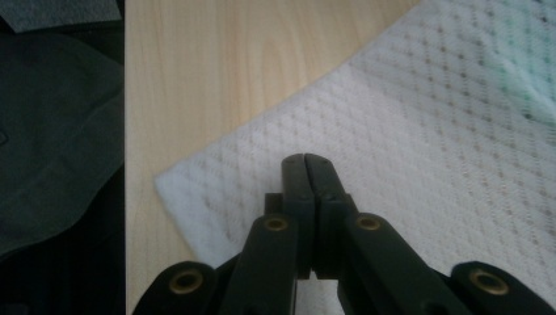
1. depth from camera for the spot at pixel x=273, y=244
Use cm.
6 cm
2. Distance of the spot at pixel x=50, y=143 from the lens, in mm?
157 mm
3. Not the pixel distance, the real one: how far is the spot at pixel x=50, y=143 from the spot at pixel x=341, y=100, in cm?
16 cm
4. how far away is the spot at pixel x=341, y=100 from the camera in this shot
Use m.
0.12 m
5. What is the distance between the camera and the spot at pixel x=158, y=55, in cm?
13 cm
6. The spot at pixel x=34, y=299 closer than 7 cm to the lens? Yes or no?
no
